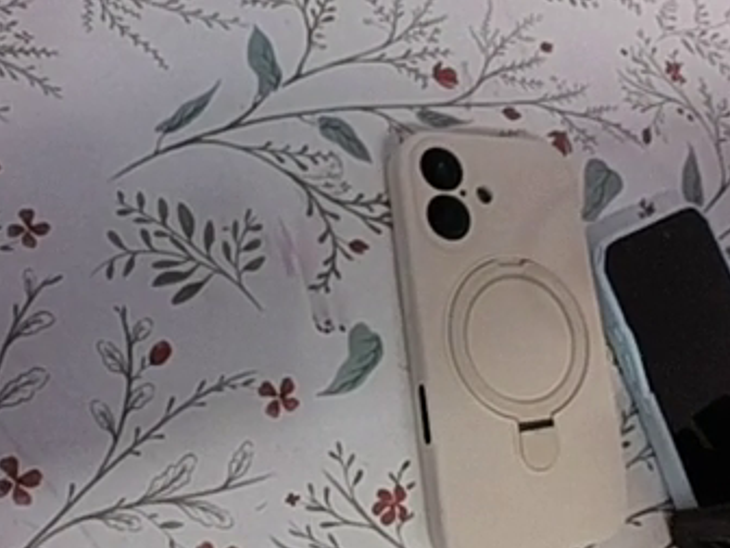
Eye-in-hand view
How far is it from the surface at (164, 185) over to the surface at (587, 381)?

15.9 cm

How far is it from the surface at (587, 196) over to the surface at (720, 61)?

14.4 cm

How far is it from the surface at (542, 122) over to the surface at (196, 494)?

19.6 cm

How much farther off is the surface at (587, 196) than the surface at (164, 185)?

6.2 cm

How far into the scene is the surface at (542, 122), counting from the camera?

29.4 cm

